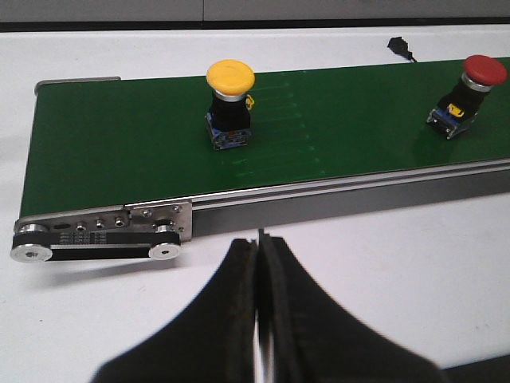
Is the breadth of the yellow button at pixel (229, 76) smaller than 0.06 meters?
yes
